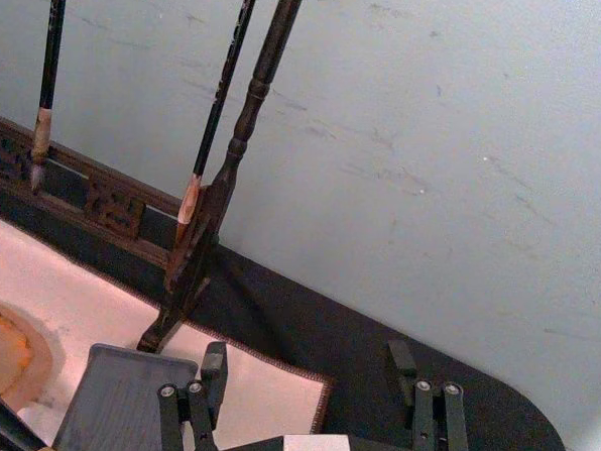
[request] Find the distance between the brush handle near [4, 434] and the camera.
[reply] 0.163 m
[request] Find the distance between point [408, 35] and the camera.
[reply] 0.361 m
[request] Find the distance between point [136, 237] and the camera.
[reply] 0.310 m
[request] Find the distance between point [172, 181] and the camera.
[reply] 0.464 m
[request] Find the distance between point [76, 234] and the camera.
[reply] 0.380 m
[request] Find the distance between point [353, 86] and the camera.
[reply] 0.384 m
